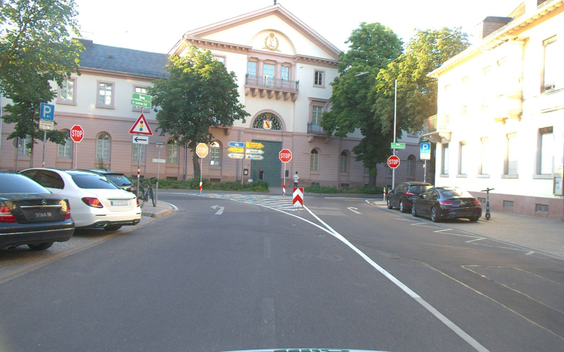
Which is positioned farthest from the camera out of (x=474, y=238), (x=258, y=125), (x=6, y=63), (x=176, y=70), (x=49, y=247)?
(x=258, y=125)

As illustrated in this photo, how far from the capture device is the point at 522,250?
37.3 ft

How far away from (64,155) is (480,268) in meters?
39.8

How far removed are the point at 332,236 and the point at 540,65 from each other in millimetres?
13909

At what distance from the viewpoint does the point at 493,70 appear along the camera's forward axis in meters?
23.3

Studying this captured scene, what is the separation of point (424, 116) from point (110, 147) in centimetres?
2719

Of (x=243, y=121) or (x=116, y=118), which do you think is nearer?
(x=116, y=118)

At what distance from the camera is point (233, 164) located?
46605 mm

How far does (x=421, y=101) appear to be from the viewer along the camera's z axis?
3459 cm

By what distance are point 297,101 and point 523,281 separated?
42.9 metres

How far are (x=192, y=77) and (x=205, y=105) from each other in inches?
96.1

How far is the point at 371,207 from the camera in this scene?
26.4 meters

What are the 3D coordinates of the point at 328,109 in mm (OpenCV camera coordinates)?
(4470, -6527, 50998)

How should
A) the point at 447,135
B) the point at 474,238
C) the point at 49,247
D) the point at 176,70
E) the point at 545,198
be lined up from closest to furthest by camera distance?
1. the point at 49,247
2. the point at 474,238
3. the point at 545,198
4. the point at 447,135
5. the point at 176,70

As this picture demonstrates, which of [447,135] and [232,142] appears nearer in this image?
[447,135]

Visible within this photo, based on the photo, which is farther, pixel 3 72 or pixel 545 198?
pixel 3 72

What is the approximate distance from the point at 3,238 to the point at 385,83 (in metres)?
32.5

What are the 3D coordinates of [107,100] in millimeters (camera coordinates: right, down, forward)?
(-16047, -6187, 42356)

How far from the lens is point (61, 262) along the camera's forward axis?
797cm

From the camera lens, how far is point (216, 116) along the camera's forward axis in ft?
151

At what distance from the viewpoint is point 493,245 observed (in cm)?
1213

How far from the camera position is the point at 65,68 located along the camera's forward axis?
84.8 feet

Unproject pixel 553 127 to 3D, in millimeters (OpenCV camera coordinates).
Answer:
(10947, -1785, 19476)
